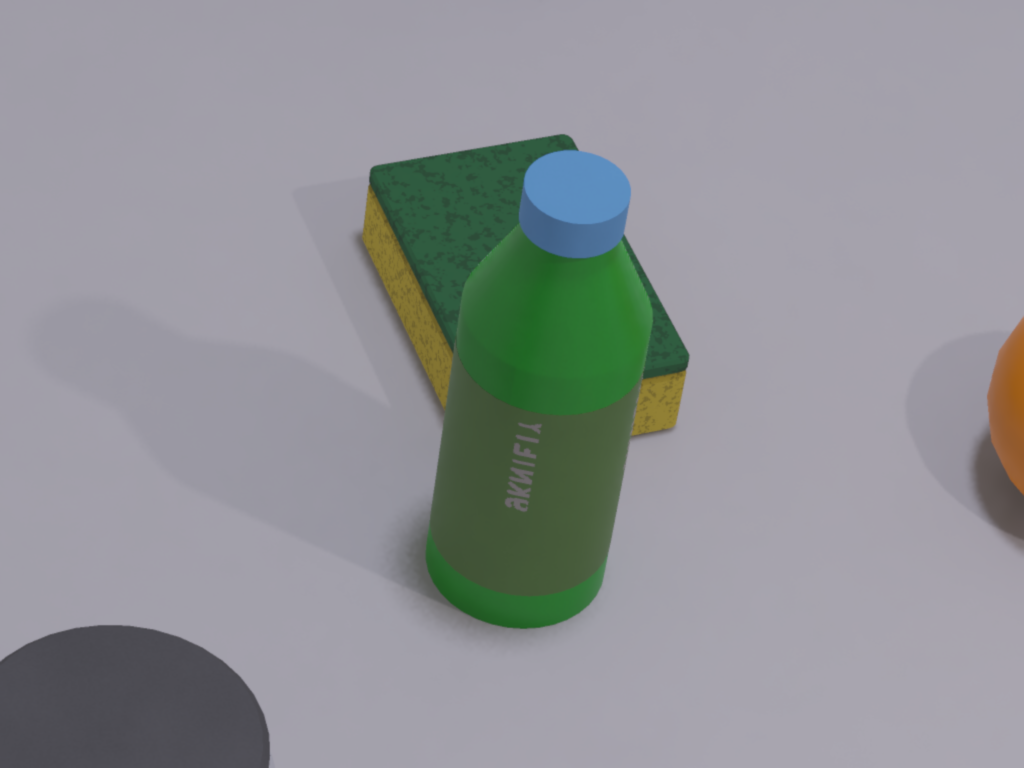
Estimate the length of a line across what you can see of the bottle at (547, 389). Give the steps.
Physical span ~ 5.4 cm
Endpoints: (451, 372), (636, 406)
Span in the image = sqrt((636 - 451)**2 + (406 - 372)**2) = 188 px
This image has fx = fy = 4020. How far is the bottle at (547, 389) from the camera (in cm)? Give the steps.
Depth = focal length * physical span / span in the image = 4020 * 5.4 / 188 = 115.5 cm
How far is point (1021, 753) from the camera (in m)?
1.20
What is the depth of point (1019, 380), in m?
1.23
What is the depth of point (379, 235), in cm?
129.7
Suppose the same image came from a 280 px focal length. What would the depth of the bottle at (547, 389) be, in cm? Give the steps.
Depth = focal length * physical span / span in the image = 280 * 5.4 / 188 = 8.0 cm
